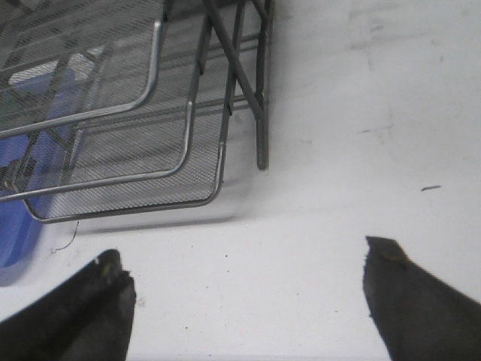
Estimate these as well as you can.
Looking at the image, how far left or right of the fingertips is the rack at (x=121, y=131), in centimetres?
left by 16.0 centimeters
What's the forward offset of the rack at (x=121, y=131) from the fingertips along the tool axis, in centimetres?
37.7 centimeters
